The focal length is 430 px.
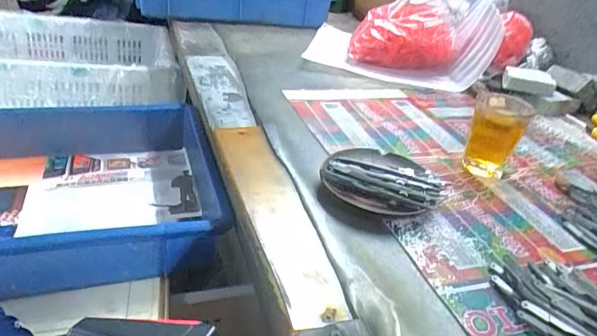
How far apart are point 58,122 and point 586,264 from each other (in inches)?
25.23

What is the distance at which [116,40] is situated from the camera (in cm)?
112.8

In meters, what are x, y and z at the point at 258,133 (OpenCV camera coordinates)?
(-0.045, -0.040, 0.487)

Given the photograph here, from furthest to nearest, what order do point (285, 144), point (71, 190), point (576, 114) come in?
point (576, 114) → point (71, 190) → point (285, 144)

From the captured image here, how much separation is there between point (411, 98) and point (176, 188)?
1.224 feet

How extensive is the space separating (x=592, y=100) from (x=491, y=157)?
312 mm

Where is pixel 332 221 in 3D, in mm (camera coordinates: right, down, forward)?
(30, 47, 372)

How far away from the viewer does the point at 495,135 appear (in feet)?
1.547

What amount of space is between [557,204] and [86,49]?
112.1cm

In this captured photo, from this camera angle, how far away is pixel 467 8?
0.758m

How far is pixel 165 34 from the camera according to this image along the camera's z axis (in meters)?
1.029

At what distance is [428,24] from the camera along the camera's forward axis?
28.17 inches

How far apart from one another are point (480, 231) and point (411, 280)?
10.7 centimetres

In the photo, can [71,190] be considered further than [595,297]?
Yes

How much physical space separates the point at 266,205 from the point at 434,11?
1.771 ft

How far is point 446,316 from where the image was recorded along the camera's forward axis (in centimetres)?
30.3

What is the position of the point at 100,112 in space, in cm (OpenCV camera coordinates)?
(-28.3, -7.9, 61.0)

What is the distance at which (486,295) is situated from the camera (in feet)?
1.071

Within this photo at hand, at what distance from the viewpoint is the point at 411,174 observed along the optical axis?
41.5 cm

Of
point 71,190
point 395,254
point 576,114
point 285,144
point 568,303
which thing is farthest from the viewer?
point 576,114

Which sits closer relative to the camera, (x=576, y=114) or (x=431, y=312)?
(x=431, y=312)

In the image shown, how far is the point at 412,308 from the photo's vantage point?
30.5 centimetres

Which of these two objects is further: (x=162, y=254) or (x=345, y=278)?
(x=162, y=254)
